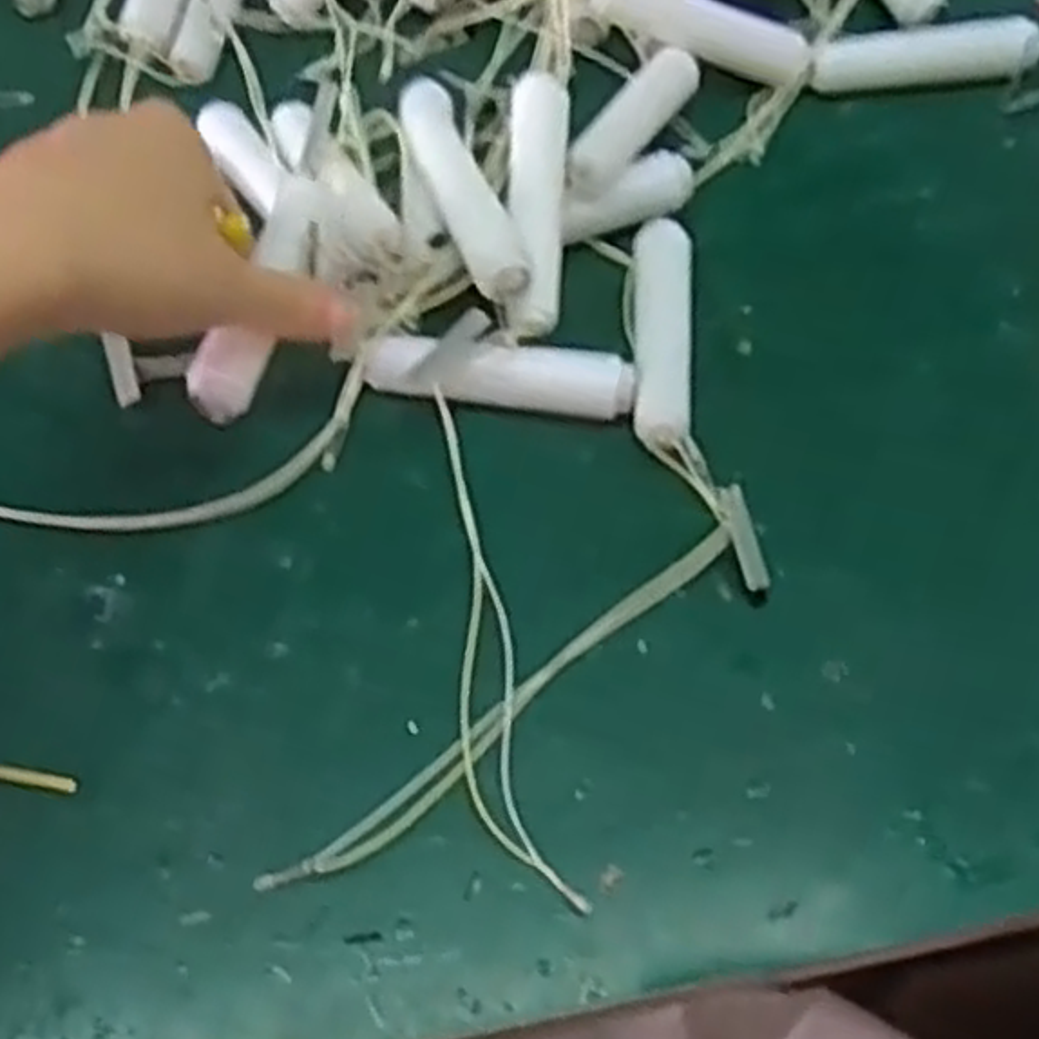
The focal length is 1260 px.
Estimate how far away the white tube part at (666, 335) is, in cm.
43.0
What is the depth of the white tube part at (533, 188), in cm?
42.7
